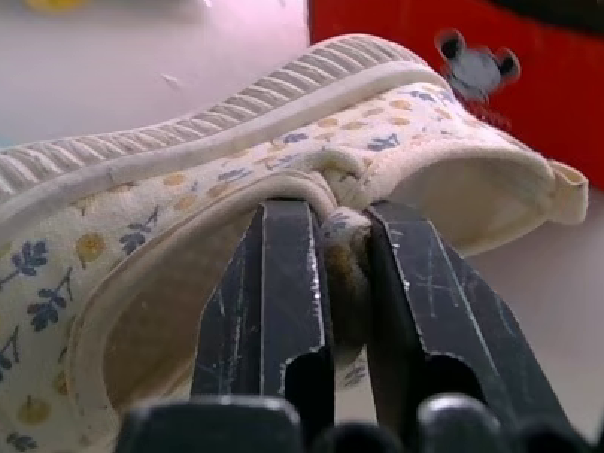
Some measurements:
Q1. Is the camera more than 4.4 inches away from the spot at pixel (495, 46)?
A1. Yes.

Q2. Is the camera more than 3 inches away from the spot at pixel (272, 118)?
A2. Yes.

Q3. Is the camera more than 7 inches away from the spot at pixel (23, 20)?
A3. Yes.

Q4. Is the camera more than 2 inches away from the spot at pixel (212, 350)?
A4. Yes.

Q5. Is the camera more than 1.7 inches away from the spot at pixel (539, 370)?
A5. Yes.

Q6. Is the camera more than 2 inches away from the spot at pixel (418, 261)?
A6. Yes.

